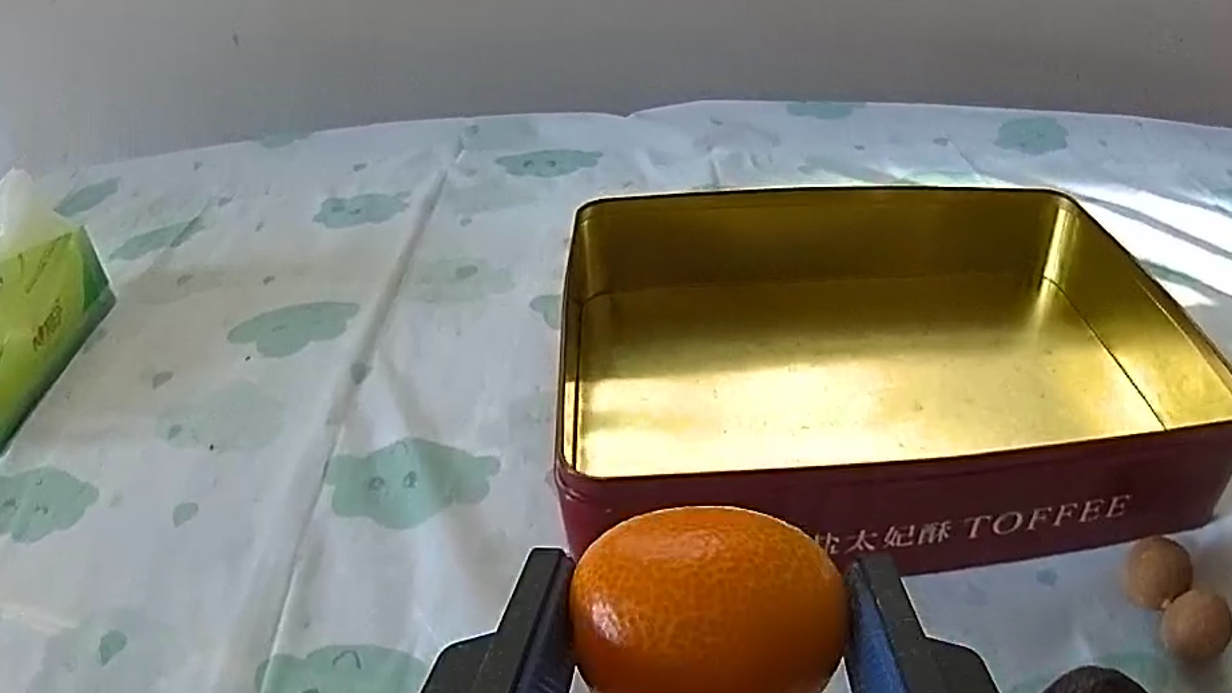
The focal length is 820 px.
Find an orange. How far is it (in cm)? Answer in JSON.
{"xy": [706, 620], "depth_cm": 9.9}
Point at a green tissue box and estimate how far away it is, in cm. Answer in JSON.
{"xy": [16, 294], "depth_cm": 29.9}
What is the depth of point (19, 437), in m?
0.289
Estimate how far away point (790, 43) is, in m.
0.678
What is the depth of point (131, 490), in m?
0.270
